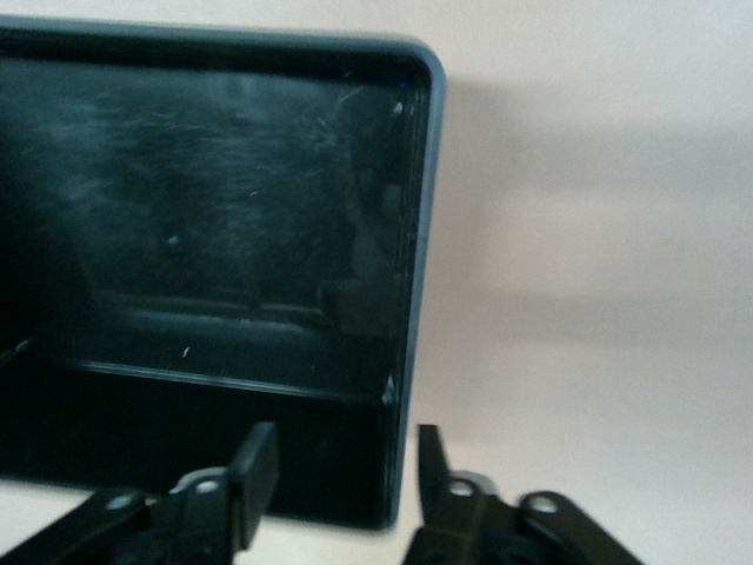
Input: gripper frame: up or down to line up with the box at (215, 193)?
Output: up
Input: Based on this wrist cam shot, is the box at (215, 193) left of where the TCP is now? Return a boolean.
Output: true
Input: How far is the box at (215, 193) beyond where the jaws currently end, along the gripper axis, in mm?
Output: 131 mm
